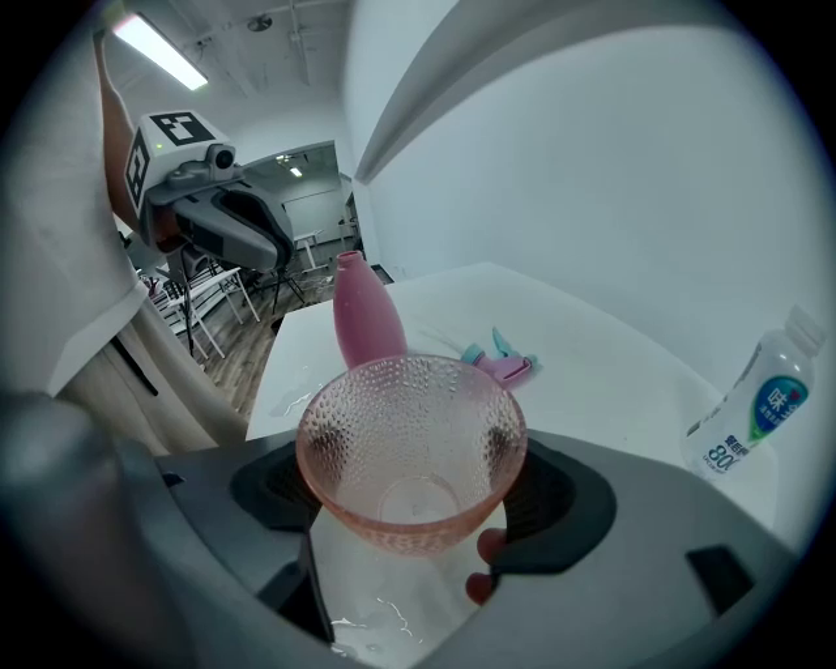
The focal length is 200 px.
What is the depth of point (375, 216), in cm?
253.5
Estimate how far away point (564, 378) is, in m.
0.200
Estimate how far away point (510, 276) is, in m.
0.466
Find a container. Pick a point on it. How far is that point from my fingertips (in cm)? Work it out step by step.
Where the fingertips would meet: pixel (400, 425), depth: about 10.7 cm
Container: pixel (363, 320), depth: about 20.1 cm
Forward = object depth - fingertip depth = 20.1 - 10.7 = 9.4 cm
Right of the fingertips: about -4.3 cm
Down from the fingertips: about -6.5 cm
Straight-line distance = sqrt(forward^2 + right^2 + down^2) = sqrt(9.4^2 + (-4.3)^2 + (-6.5)^2) = 12.2 cm
